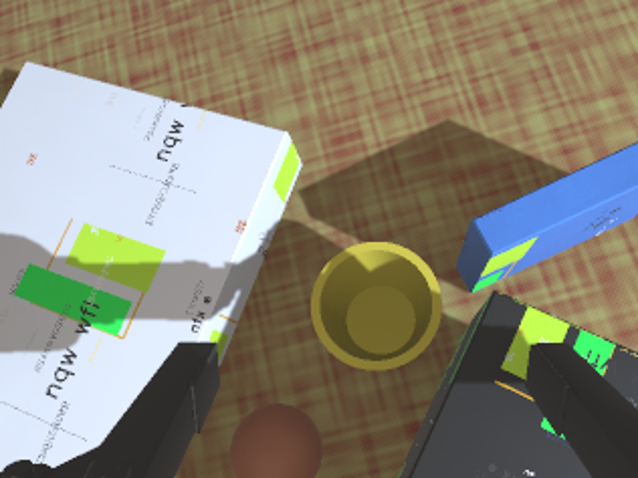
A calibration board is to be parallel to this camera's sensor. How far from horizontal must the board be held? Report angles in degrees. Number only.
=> 21
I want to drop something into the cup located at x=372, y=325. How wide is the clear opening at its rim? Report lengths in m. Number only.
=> 0.046
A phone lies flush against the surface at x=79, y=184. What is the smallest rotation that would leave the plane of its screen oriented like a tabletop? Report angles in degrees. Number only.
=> 0
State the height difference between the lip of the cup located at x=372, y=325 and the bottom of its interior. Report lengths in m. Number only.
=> 0.039
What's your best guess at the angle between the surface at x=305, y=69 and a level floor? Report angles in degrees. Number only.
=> 0
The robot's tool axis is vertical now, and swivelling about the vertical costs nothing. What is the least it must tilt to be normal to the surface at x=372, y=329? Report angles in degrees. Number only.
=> 0
